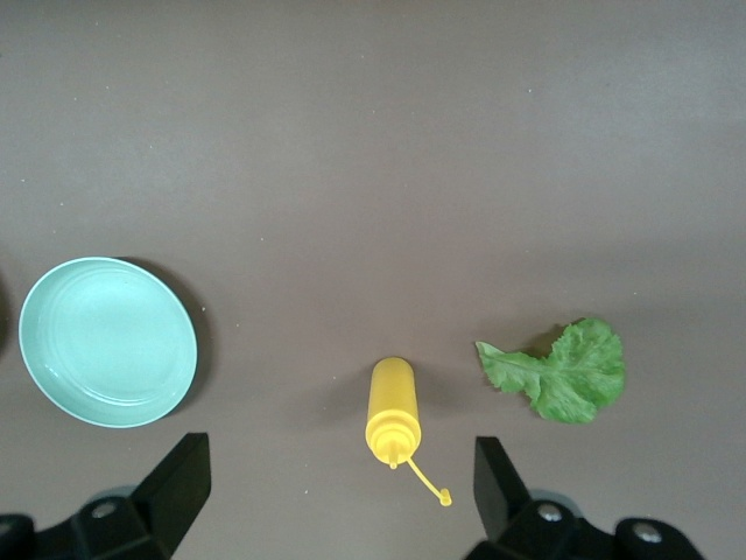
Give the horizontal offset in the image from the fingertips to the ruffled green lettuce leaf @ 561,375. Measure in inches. 8.6 inches right, more or less.
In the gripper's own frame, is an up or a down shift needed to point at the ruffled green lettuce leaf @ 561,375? It's down in the gripper's frame.
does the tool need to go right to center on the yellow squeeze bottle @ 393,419 yes
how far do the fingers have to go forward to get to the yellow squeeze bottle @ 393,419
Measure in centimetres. Looks like 20.3 centimetres.
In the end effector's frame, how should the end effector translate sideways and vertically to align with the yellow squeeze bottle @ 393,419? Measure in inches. It's 1.1 inches right and 3.1 inches down in the gripper's frame.
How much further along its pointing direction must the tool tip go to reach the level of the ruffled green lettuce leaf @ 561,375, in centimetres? Roughly 32.4 centimetres.
